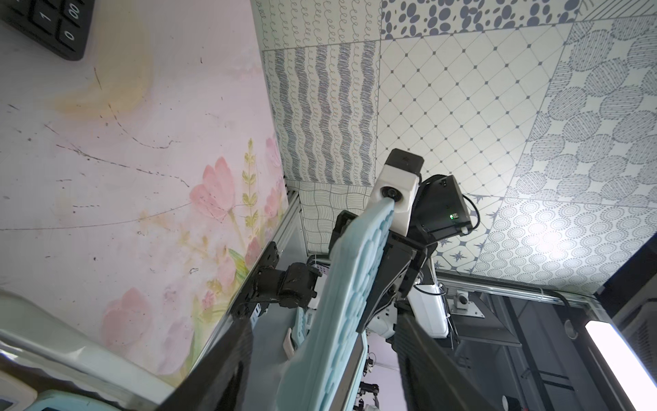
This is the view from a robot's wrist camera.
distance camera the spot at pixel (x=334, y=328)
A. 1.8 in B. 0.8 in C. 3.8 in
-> C. 3.8 in
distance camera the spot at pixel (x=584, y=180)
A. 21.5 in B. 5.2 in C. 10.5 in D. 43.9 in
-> A. 21.5 in
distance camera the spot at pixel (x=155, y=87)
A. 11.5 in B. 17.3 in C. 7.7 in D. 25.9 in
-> A. 11.5 in
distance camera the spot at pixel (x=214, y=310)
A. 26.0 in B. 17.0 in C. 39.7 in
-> B. 17.0 in
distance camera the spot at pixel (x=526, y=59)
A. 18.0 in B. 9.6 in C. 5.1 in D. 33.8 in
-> A. 18.0 in
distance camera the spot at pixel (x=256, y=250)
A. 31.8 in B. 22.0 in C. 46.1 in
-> B. 22.0 in
